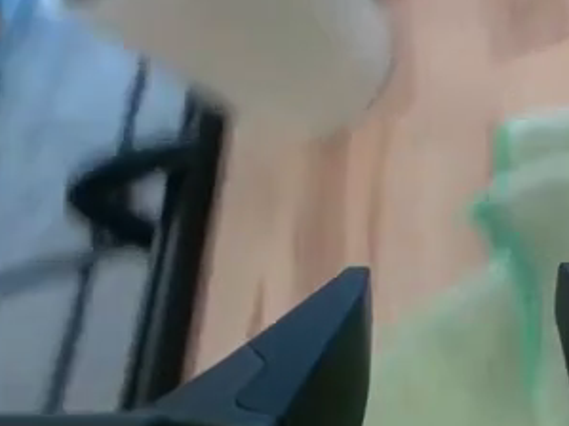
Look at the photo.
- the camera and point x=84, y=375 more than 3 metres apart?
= No.
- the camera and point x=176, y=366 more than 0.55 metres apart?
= No.
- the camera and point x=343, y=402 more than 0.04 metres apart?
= Yes.
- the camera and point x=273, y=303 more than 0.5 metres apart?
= No.
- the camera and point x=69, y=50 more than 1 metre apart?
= Yes.
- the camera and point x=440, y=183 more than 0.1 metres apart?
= Yes.
